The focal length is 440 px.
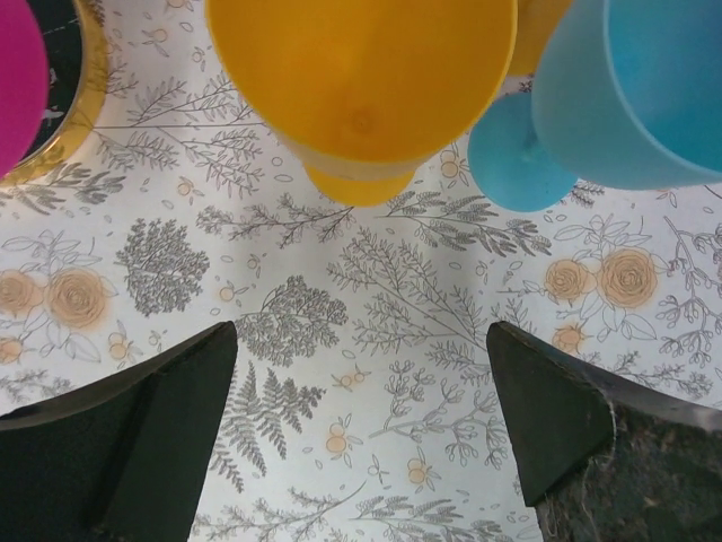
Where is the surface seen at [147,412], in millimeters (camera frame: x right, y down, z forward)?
(-44, 28, 89)

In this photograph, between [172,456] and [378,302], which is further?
[378,302]

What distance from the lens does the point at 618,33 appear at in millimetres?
186

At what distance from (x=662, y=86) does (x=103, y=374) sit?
350 mm

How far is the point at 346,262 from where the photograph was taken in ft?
0.94

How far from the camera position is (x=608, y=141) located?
0.442ft

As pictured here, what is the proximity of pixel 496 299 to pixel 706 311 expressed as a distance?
0.463 feet

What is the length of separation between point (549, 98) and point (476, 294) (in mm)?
148

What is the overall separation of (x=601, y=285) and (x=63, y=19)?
0.37m

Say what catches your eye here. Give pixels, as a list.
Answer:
- yellow glass (361,79)
- blue glass (643,90)

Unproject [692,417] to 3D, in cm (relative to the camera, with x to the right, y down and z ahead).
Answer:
(5.2, 2.3, 7.0)

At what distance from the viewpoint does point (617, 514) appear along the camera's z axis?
7.5 cm

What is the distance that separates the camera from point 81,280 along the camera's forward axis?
0.28 m

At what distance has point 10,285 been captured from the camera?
0.28m

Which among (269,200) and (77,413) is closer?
(77,413)

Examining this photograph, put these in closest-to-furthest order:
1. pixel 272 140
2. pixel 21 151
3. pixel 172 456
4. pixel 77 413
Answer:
1. pixel 77 413
2. pixel 172 456
3. pixel 21 151
4. pixel 272 140

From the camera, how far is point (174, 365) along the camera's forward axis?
0.10m

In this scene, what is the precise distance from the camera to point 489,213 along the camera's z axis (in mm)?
284
